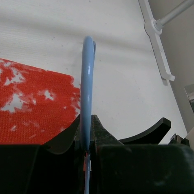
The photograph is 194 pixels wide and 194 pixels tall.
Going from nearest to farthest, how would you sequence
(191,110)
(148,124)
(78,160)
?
(78,160), (148,124), (191,110)

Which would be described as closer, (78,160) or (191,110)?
(78,160)

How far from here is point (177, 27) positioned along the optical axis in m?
0.536

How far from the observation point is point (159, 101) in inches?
16.90

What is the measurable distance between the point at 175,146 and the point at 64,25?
1.014 ft

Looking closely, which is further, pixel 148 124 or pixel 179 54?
pixel 179 54

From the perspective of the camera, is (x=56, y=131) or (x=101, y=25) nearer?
(x=56, y=131)

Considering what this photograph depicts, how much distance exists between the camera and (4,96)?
15.8 cm

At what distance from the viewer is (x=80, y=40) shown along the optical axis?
0.312 meters

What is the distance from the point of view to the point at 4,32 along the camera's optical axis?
0.719 ft

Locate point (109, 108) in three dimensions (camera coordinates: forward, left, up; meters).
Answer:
(0.304, -0.023, -0.022)

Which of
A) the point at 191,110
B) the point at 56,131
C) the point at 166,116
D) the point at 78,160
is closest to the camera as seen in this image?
the point at 78,160

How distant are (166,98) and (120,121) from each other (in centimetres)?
22.0

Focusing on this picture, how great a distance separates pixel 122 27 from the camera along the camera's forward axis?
1.405 ft

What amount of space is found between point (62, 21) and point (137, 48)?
0.228 metres

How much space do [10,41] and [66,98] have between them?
122mm

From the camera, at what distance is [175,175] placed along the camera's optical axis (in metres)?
0.030

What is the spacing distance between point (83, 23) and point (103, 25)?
62 millimetres

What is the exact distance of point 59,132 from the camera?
0.178 m

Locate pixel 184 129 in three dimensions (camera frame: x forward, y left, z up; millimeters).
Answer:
(477, -263, -98)

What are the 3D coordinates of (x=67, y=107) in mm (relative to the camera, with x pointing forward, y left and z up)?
(188, 35, -12)

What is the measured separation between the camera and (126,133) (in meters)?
0.312

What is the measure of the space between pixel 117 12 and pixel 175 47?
0.805 feet
